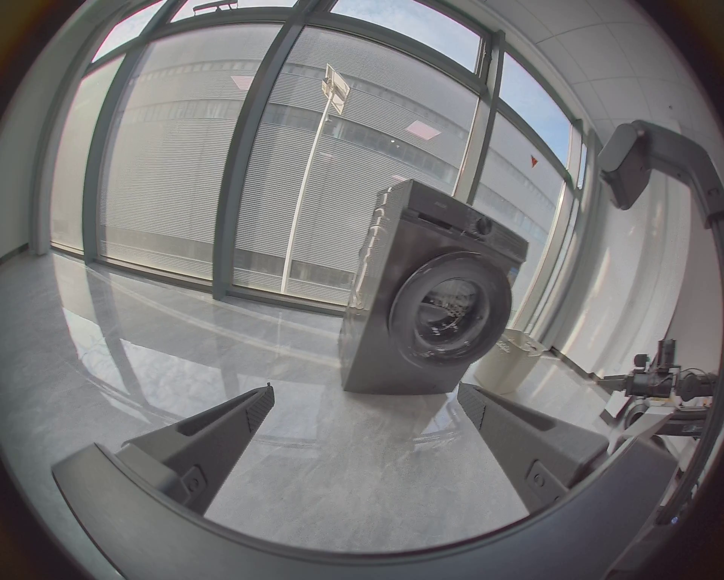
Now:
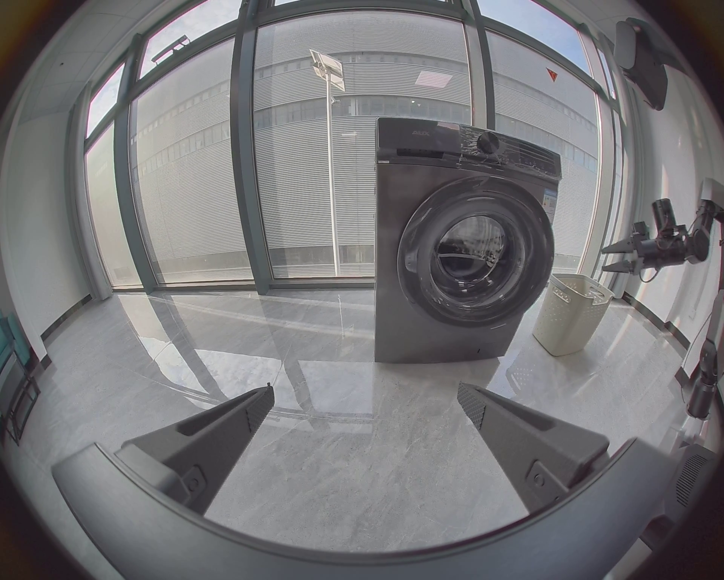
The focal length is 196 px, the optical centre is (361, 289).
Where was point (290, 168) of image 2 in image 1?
[283, 176]
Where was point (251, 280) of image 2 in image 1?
[205, 279]
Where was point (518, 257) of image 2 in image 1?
[480, 314]
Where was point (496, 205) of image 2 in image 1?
[474, 274]
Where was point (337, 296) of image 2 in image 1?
[298, 317]
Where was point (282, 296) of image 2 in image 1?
[236, 306]
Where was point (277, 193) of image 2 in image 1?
[262, 198]
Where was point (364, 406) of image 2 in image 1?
[336, 434]
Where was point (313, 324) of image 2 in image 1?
[276, 344]
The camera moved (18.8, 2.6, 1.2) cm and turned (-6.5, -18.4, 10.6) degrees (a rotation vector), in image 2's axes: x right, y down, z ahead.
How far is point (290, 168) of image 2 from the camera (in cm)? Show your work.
Same point in image 1: (283, 176)
Lens distortion: too large to triangulate
Depth by eye ≈ 107.1 cm
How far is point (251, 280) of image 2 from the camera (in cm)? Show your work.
Same point in image 1: (205, 279)
Lens distortion: too large to triangulate
Depth by eye ≈ 141.4 cm
